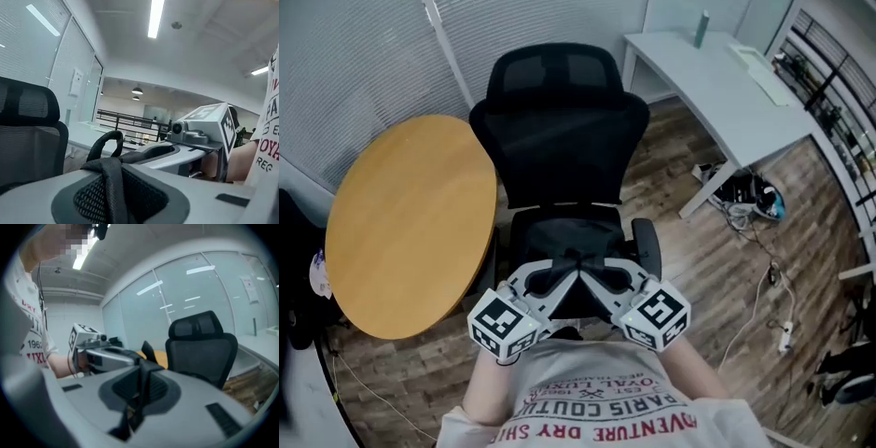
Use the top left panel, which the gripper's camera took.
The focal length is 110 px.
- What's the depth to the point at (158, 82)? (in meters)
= 3.30
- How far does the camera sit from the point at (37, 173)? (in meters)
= 0.30
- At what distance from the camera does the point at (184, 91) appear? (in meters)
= 3.35
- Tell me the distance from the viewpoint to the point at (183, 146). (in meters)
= 0.16
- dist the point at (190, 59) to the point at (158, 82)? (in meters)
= 1.33
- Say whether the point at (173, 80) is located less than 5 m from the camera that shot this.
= yep
